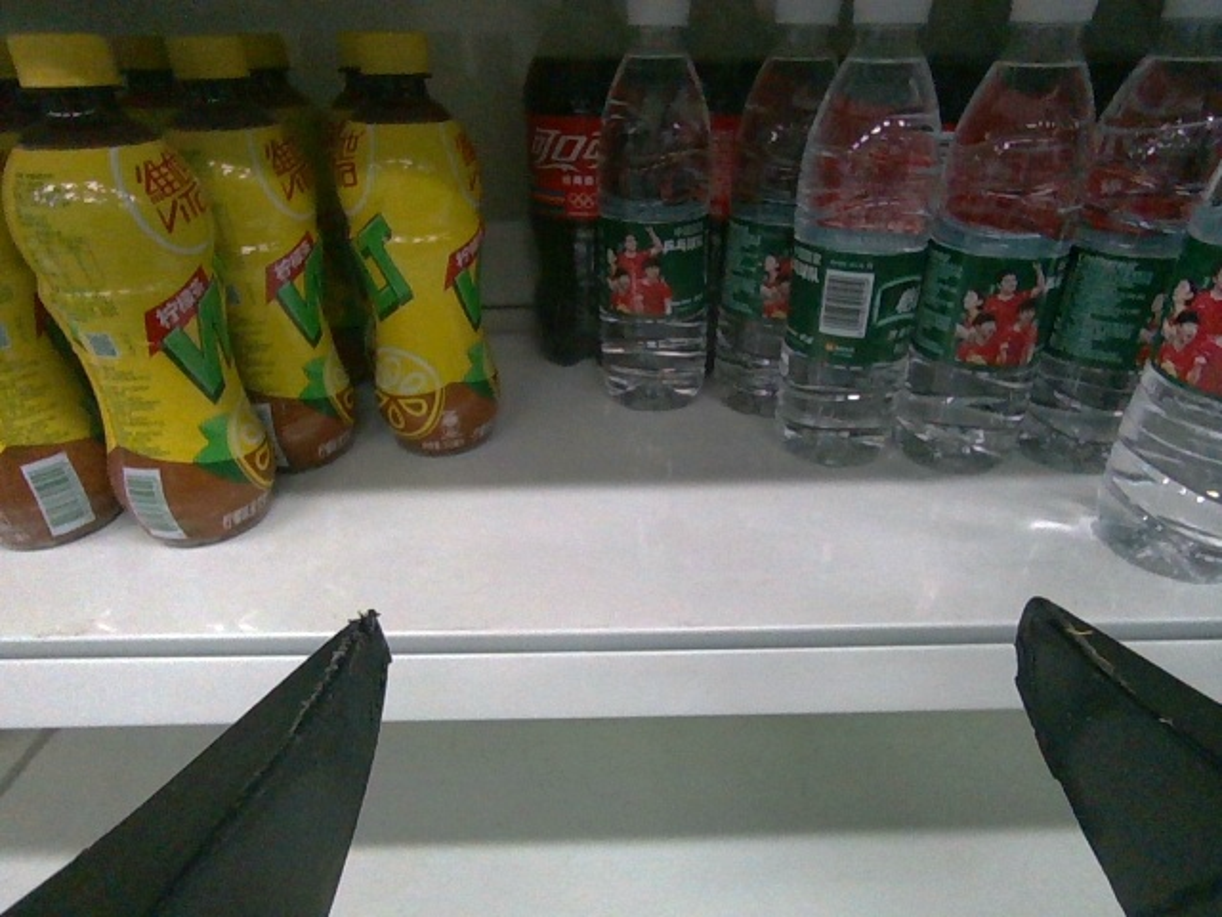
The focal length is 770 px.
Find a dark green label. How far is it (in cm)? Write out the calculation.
Location: (854, 300)
Edge pixels: (794, 299), (915, 310)
Span in the image = √((915 − 794)² + (310 − 299)²) = 121 px
True span ≈ 5.8 cm
Depth = focal length × true span ÷ span in the image = 770 × 5.8 ÷ 121 = 36.9 cm
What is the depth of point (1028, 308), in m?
0.350
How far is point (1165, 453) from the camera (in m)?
0.308
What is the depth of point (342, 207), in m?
0.380
